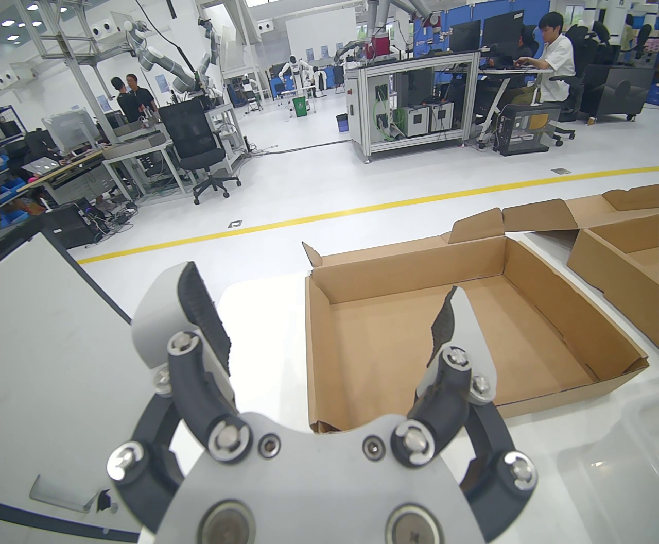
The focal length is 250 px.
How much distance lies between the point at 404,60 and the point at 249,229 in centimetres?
232.4

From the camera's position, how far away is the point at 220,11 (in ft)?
14.318

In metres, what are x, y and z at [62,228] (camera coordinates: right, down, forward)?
(-2.894, -0.520, 2.566)

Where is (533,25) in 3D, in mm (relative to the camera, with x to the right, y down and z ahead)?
(2184, -2554, 2162)

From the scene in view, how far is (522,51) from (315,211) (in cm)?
269.7

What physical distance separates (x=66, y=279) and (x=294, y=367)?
0.455 meters

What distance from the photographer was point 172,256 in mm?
2102

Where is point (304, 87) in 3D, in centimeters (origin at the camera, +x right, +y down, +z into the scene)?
(-38.8, -442.9, 565.7)

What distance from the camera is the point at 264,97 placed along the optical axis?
5990 millimetres

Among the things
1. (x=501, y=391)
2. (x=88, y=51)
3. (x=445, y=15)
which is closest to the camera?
(x=501, y=391)

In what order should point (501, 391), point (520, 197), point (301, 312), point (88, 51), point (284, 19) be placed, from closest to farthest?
1. point (501, 391)
2. point (301, 312)
3. point (520, 197)
4. point (88, 51)
5. point (284, 19)

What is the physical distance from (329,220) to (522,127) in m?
2.313

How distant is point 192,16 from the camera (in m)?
3.733

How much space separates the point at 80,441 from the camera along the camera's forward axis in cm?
39.8

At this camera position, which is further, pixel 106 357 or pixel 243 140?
pixel 243 140

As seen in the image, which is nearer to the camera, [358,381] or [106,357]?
[358,381]

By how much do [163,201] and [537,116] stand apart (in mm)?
4444

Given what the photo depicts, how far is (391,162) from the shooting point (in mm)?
2781

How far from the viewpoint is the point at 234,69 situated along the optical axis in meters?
5.219

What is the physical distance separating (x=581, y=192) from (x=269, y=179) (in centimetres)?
301.1

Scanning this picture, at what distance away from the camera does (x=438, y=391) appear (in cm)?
7.2

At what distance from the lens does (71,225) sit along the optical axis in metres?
2.571

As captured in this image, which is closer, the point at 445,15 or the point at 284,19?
the point at 445,15
